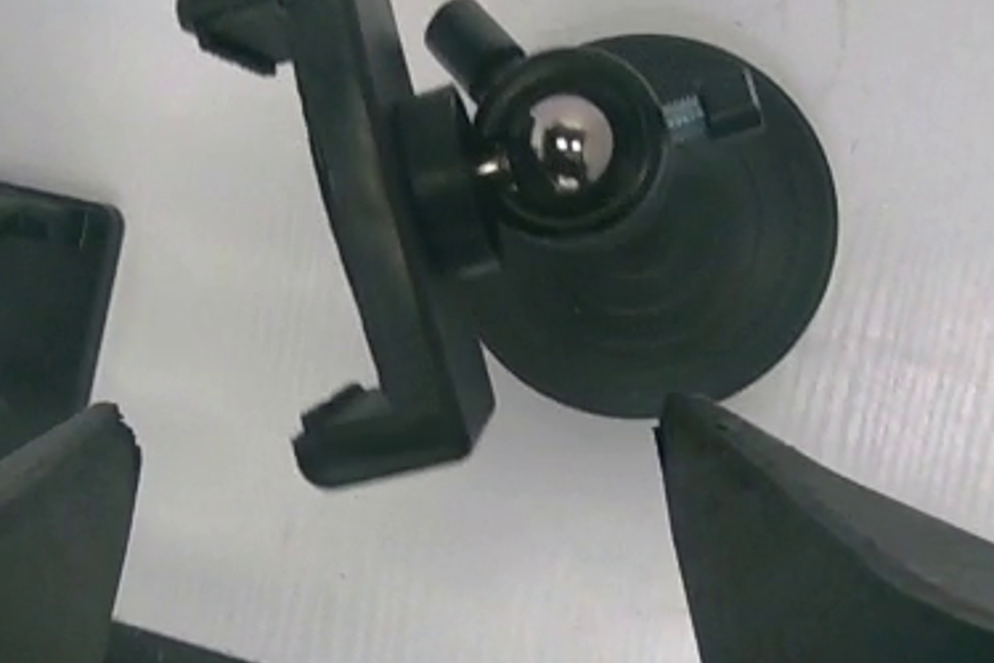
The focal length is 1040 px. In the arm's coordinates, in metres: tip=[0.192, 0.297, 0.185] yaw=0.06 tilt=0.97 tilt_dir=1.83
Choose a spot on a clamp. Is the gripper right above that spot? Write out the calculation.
Clamp: at (351, 208)
Spot straight below the gripper: (402, 421)
Offset right in the picture ~ -0.005 m
Offset up in the picture ~ 0.031 m
Picture right, in the arm's axes = (cos(yaw), sin(yaw)) = (cos(0.06), sin(0.06)) = (0.998, 0.060)
Picture up, in the arm's axes = (-sin(yaw), cos(yaw)) = (-0.060, 0.998)
Move = offset right * picture right + offset up * picture up = -0.005 * (0.998, 0.060) + 0.031 * (-0.060, 0.998) = (-0.007, 0.031) m
New position = tip + move = (0.192, 0.297) + (-0.007, 0.031) = (0.185, 0.328) m
Distance to move = sqrt((-0.007)**2 + 0.031**2) = 0.032 m
Lined up (within 0.02 m)? 0.032 >= 0.02, so no
